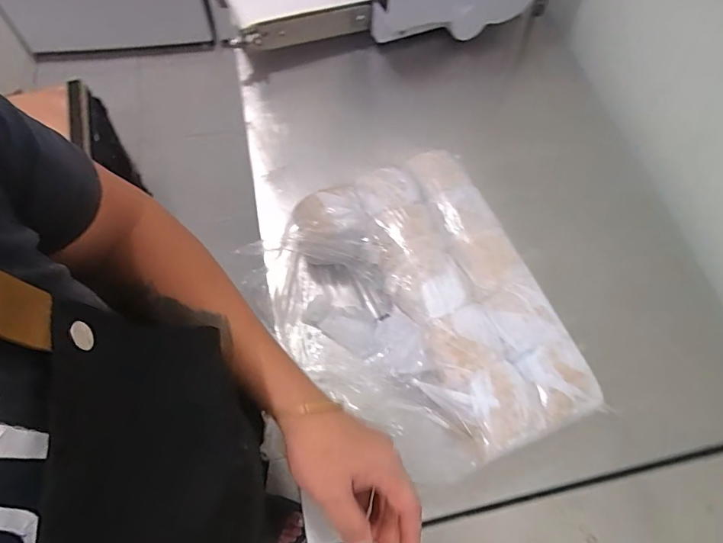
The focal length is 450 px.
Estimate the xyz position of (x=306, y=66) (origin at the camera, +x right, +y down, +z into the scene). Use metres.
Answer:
(-0.093, -0.350, 0.773)

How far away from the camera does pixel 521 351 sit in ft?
1.666

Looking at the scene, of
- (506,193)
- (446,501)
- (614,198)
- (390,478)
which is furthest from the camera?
(506,193)

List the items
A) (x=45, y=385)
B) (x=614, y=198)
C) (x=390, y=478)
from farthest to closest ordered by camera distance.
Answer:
(x=614, y=198) > (x=390, y=478) > (x=45, y=385)

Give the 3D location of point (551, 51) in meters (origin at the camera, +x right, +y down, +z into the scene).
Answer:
(0.341, -0.396, 0.814)

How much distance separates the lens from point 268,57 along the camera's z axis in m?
0.766

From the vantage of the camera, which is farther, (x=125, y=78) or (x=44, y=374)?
(x=125, y=78)

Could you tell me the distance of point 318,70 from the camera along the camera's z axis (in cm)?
77.7

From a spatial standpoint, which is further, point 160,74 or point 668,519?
point 160,74

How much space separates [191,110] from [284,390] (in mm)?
1656

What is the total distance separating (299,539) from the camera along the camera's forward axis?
112.9cm

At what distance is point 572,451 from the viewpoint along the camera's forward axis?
520 mm

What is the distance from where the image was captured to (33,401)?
0.621 ft

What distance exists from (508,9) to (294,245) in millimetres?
629

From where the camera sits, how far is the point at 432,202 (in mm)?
582

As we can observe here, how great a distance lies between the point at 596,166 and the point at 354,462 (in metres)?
0.631

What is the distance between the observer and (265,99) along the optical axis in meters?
0.747

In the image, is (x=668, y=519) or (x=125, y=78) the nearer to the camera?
(x=668, y=519)

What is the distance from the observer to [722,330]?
0.644 meters

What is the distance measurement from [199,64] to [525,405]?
1778 mm

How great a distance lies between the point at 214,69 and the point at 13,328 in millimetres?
1789

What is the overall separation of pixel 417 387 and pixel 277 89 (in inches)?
21.77

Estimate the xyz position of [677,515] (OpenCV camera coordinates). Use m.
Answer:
(0.352, 0.271, 0.503)
